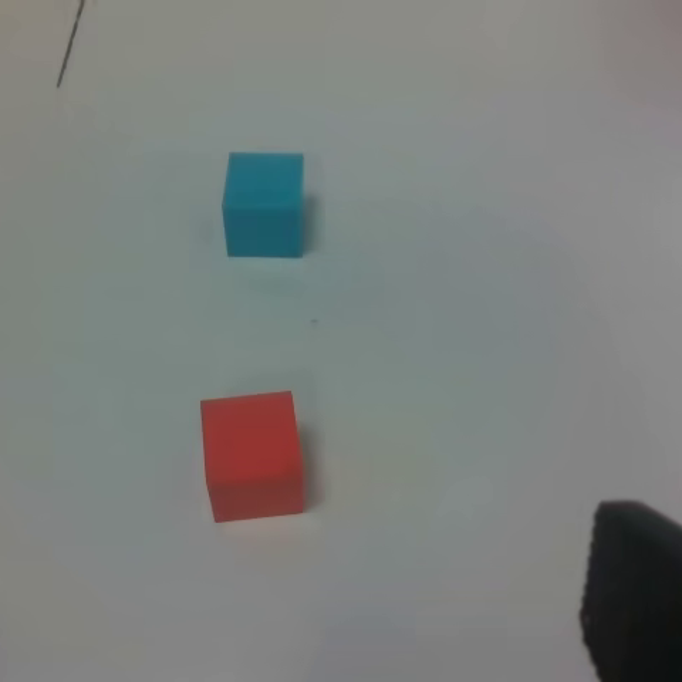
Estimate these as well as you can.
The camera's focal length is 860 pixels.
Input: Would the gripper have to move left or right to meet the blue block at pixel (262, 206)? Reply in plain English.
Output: Hmm, right.
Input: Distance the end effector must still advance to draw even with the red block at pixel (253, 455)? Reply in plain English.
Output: 0.21 m from the fingertips.
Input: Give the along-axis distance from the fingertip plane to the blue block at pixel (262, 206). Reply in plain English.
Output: Approximately 0.34 m.
